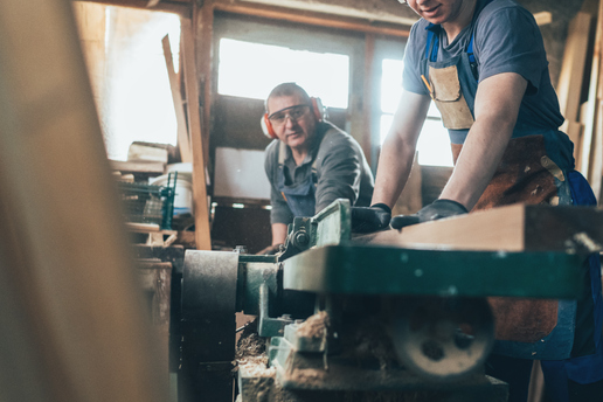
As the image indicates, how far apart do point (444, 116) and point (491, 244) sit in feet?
3.58

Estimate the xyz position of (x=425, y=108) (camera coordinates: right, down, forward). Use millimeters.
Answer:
(416, -310, 1827)

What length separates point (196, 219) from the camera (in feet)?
13.1

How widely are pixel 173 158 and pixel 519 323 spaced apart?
3.47 meters

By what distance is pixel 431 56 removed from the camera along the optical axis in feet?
5.41

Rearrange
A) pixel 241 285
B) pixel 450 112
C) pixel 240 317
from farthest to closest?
pixel 240 317
pixel 450 112
pixel 241 285

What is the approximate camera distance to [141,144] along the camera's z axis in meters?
4.29

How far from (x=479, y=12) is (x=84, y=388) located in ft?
4.71

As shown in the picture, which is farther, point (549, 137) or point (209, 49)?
point (209, 49)

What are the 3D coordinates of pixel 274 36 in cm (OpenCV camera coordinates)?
(-22, -135, 456)

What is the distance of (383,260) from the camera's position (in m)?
0.65

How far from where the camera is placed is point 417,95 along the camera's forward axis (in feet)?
5.89

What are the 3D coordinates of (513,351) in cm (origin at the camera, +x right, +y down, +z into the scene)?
(54, 38, 139)

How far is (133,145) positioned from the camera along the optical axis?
426cm

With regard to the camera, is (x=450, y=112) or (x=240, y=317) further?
(x=240, y=317)

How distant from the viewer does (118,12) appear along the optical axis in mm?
4428

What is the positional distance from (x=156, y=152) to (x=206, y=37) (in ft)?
3.22

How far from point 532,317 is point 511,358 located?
0.22 meters

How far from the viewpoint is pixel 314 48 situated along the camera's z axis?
465 centimetres

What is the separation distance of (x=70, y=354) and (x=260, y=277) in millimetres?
937

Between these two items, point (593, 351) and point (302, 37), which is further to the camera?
point (302, 37)

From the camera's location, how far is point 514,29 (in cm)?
133

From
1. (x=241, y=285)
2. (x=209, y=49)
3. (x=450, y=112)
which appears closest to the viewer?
(x=241, y=285)
